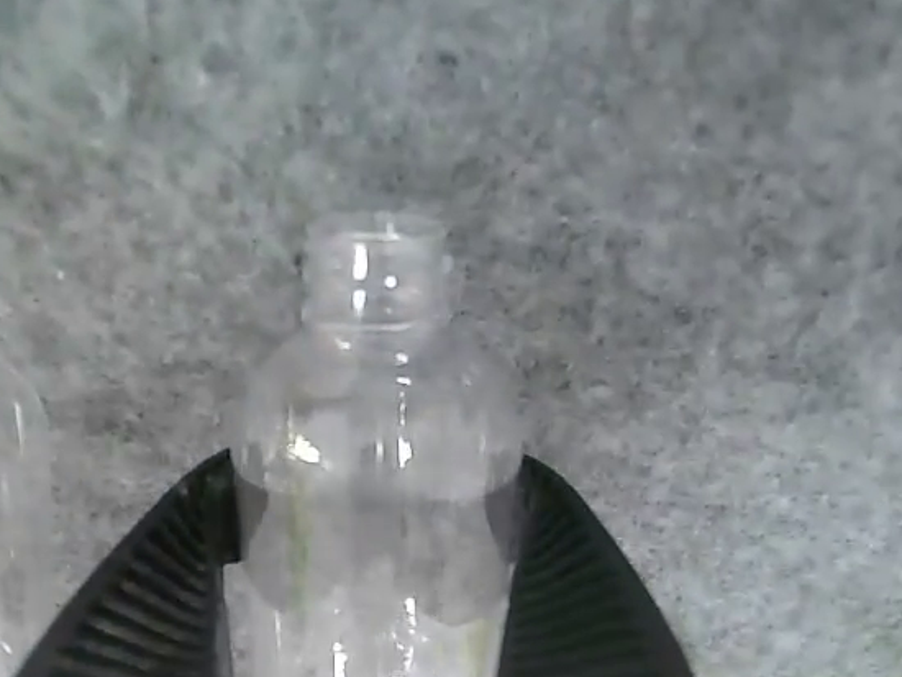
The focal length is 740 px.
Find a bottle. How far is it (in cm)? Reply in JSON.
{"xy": [378, 453], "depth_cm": 12.3}
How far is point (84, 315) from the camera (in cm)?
12.3
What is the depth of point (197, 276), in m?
0.120
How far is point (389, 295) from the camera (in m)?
0.116
